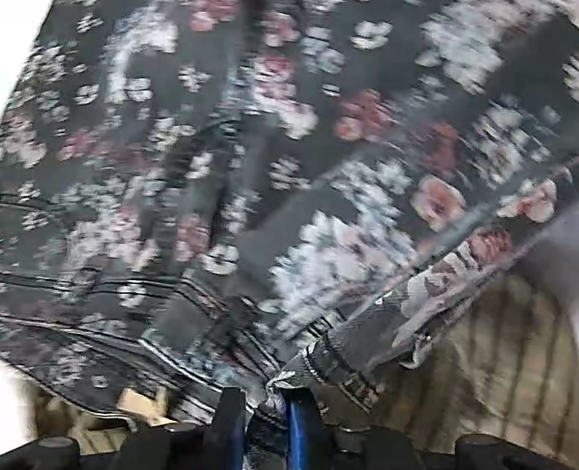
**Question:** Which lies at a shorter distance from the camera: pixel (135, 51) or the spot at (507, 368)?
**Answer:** That would be the spot at (507, 368).

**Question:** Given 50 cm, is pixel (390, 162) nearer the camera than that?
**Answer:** yes

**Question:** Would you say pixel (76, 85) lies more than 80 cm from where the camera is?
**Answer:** no

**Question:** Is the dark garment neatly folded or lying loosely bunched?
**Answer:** It is loosely bunched and creased rather than neatly folded.

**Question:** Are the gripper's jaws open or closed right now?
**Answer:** The gripper looks closed, with its jaws together at the bottom of the view.

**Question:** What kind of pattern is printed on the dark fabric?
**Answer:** It has a floral print with pale and reddish-pink flowers.

